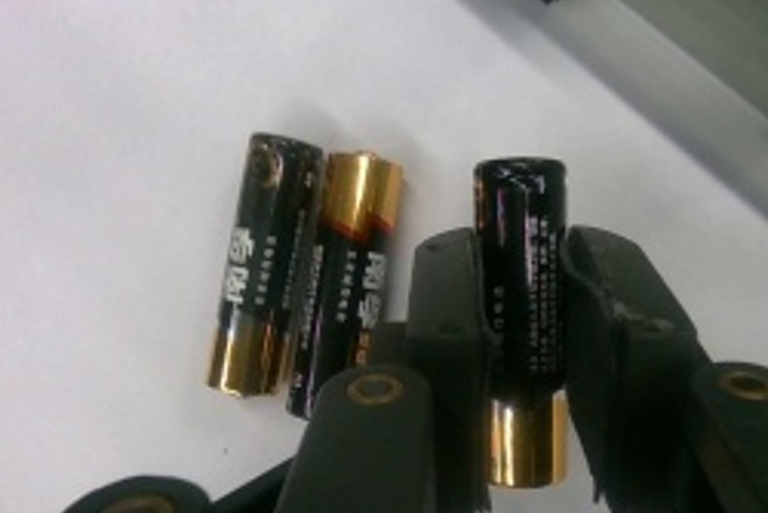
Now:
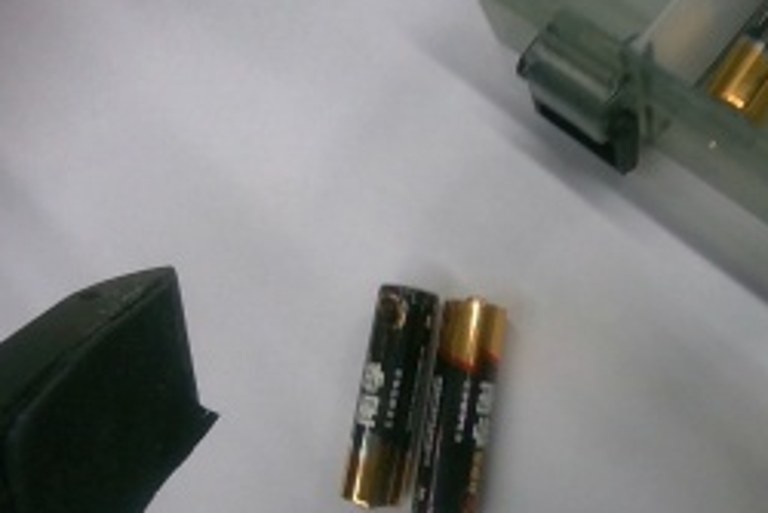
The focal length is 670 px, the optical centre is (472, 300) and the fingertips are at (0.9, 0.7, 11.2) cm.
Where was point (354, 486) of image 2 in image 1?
[222, 374]
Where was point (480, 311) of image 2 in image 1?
[370, 169]
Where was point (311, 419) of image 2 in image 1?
[176, 297]
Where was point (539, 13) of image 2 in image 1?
out of view
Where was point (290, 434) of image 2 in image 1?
[152, 314]
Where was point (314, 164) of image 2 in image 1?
out of view
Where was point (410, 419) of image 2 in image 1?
[287, 295]
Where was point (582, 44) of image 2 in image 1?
out of view
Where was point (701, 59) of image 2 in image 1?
out of view
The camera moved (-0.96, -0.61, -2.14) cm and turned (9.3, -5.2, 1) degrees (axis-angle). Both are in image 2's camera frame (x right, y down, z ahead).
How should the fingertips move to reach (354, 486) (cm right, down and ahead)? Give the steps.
In image 1: (222, 374)
Lens distortion: small
Corrected for the turn = (222, 374) rotated by (-9.3, 5.2, -1) degrees = (285, 487)
Parallax in x = 285 - 354 = -69 px
Pixels from centre = 285 - 472 = -187 px
Depth = (focal length * move right - pixels from centre * move ahead) / parallax = (670 * (-0.96) - (-187) * (-2.14)) / (-69) = (-643.2 - 400.18) / (-69) = -1043.38 / (-69) = 15.1 cm
Right of the camera = (x - centre x) * depth / focal length = (354 - 472) * 15.1 / 670 = -2.7 cm
Down from the camera = (y - centre y) * depth / focal length = (486 - 300) * 15.1 / 670 = 4.2 cm
Offset = (right, down, depth) - fingertips = (-2.7, 4.2, 15.1) - (0.9, 0.7, 11.2) = (-3.6, 3.5, 3.9) cm
Is that point where the fingertips would close? no
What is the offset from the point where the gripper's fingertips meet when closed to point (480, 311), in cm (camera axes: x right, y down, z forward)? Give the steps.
In image 1: (370, 169)
Lens distortion: small
Corrected for the turn = (370, 169) rotated by (-9.3, 5.2, -1) degrees = (432, 281)
Parallax in x = 432 - 480 = -48 px
Pixels from centre = 432 - 472 = -40 px
Depth = (focal length * move right - pixels from centre * move ahead) / parallax = (670 * (-0.96) - (-40) * (-2.14)) / (-48) = (-643.2 - 85.6) / (-48) = -728.8 / (-48) = 15.2 cm
Right of the camera = (x - centre x) * depth / focal length = (480 - 472) * 15.2 / 670 = 0.2 cm
Down from the camera = (y - centre y) * depth / focal length = (311 - 300) * 15.2 / 670 = 0.2 cm
Offset = (right, down, depth) - fingertips = (0.2, 0.2, 15.2) - (0.9, 0.7, 11.2) = (-0.7, -0.5, 4.0) cm
Is that point where the fingertips would close? no
